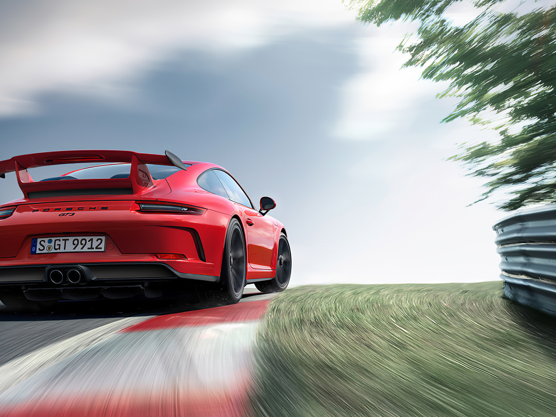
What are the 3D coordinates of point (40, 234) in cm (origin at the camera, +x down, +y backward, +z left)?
(22, -497, 192)

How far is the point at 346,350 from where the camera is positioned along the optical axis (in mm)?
3124

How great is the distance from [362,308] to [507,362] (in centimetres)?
221

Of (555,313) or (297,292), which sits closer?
(555,313)

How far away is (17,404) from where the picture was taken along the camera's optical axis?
2.27 metres

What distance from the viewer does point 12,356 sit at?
3.14 m

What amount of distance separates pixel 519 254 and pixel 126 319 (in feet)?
10.6

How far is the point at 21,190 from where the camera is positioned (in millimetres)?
5346

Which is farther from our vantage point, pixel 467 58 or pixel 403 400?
pixel 467 58

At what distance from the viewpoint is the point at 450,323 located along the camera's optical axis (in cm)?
390

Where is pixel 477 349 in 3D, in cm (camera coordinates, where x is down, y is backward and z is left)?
(75, -300, -106)

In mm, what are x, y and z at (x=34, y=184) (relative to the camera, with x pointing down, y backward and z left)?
(-204, -5301, 2103)

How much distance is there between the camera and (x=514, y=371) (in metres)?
2.51

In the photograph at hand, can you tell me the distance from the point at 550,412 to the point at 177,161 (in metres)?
4.03

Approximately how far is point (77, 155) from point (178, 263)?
1.28 meters

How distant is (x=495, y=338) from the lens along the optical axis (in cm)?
329

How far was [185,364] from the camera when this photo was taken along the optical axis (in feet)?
9.29

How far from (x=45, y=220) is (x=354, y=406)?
12.1 ft

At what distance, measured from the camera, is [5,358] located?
3.07 m

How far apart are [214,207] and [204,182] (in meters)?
0.45

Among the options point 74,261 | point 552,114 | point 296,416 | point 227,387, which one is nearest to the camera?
point 296,416

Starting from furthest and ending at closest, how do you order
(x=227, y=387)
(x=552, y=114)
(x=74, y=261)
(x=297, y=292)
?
(x=297, y=292), (x=74, y=261), (x=552, y=114), (x=227, y=387)
